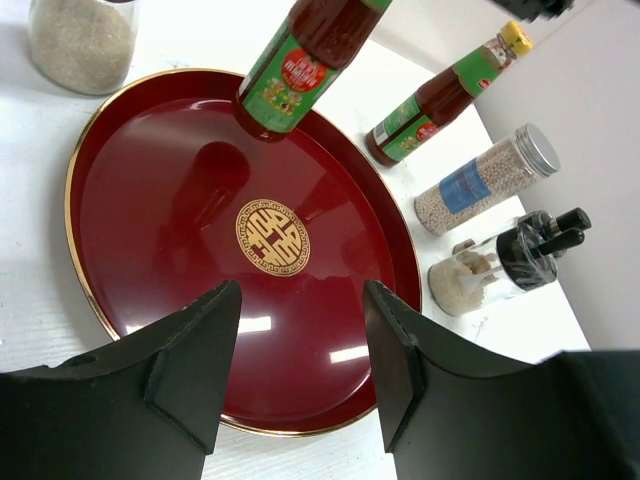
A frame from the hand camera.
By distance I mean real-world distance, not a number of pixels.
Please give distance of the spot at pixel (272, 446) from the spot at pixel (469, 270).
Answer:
261 millimetres.
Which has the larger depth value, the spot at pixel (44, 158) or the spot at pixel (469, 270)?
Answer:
The spot at pixel (469, 270).
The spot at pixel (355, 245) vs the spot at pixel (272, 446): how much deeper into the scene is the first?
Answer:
128 millimetres.
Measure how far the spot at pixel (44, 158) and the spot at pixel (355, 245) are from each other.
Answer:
257 millimetres.
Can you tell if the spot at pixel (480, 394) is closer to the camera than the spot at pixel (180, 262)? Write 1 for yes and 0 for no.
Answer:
1
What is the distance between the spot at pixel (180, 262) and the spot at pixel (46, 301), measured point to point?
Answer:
80 millimetres.
